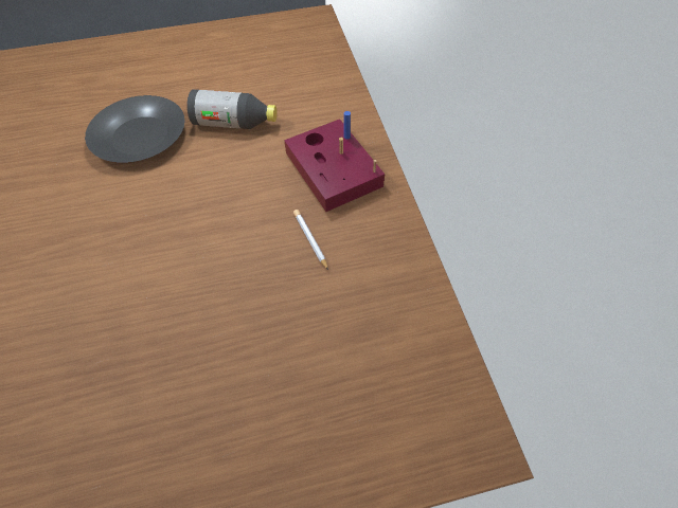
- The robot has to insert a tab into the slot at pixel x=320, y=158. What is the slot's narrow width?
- 1.6 cm
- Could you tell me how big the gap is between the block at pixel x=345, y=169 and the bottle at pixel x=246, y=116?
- 6.3 cm
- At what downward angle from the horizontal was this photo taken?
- 57°
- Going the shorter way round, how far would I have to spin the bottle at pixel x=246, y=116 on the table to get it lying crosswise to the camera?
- 7°
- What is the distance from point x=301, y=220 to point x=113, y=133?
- 43.9 cm
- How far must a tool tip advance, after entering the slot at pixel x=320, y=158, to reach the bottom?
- 1.2 cm
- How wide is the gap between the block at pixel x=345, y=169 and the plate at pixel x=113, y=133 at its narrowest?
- 20.1 cm
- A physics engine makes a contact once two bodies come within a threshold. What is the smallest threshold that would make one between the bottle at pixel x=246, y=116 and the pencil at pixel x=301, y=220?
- 20.9 cm
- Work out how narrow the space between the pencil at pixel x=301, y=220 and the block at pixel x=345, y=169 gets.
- 4.1 cm
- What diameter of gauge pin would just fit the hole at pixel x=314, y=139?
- 3.4 cm
